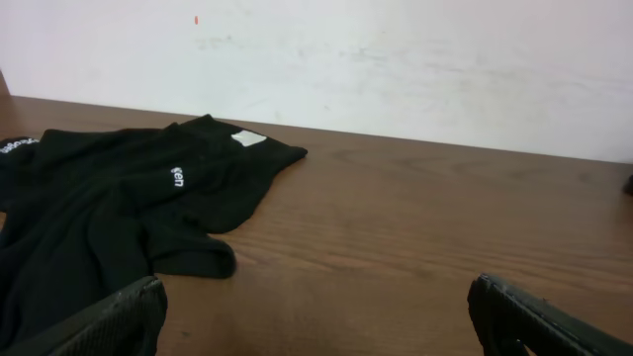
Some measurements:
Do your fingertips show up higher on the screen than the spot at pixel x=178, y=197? No.
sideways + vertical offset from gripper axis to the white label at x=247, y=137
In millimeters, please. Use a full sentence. It's 114 mm left and 94 mm down in the gripper's frame.
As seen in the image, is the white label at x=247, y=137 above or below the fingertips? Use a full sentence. In the image, the white label at x=247, y=137 is above the fingertips.
